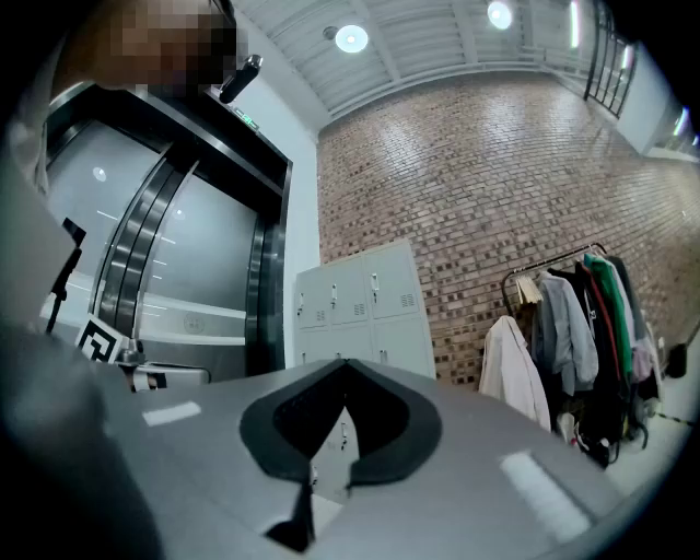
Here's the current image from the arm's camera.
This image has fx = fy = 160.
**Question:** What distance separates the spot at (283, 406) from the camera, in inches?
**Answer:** That's 2.1 in.

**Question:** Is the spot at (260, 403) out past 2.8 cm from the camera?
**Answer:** yes

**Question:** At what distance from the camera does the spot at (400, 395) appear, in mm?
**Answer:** I'd say 59 mm.

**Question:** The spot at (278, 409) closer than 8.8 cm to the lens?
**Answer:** yes

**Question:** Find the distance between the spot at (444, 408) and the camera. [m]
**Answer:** Close to 0.047 m.

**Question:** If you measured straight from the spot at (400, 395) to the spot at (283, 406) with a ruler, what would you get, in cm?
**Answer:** Somewhere around 4.8 cm.

